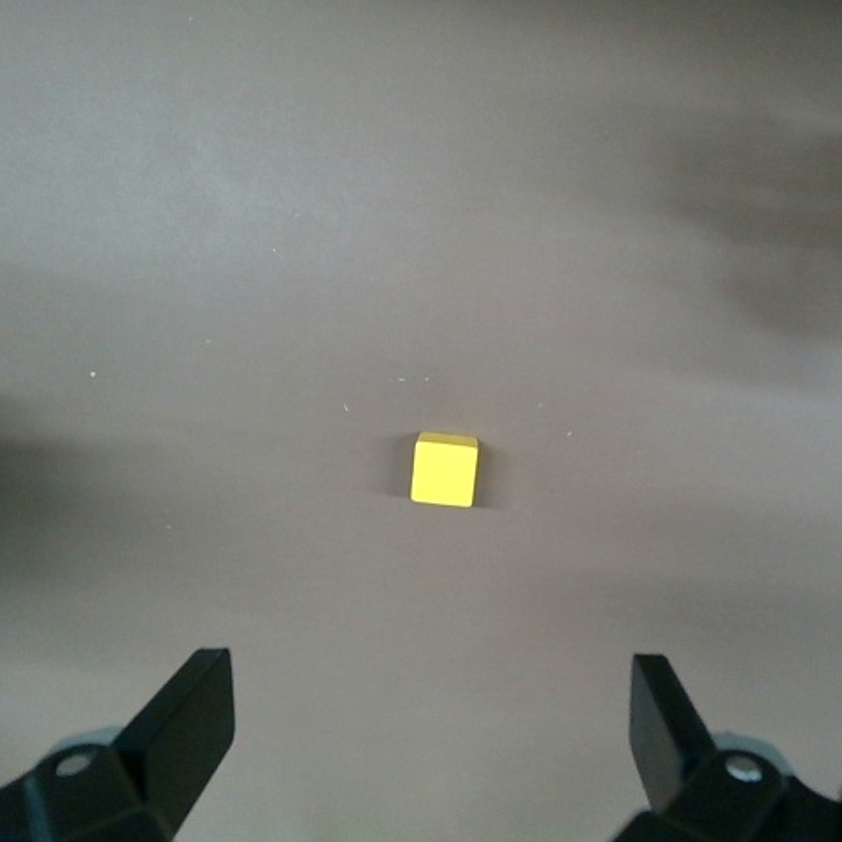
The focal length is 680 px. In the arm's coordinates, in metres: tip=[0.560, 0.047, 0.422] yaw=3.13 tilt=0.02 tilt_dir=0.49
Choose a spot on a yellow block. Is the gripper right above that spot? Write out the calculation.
Yellow block: pixel (446, 460)
Going straight down, the gripper lands at: (472, 435)
Gap right in the image ≈ -0.020 m
Gap up in the image ≈ -0.013 m
Image right, in the arm's axes = (cos(yaw), sin(yaw)) = (cos(3.13), sin(3.13)) = (-1.000, 0.012)
Image up, in the arm's axes = (-sin(yaw), cos(yaw)) = (-0.012, -1.000)
Move = gap right · image right + gap up · image up = -0.020 · (-1.000, 0.012) + (-0.013) · (-0.012, -1.000) = (0.020, 0.013) m
New position = tip + move = (0.560, 0.047) + (0.020, 0.013) = (0.580, 0.060) m
Length of the move = √(0.020² + 0.013²) = 0.024 m
Lined up (within 0.02 m)? 0.024 ≥ 0.02, so no
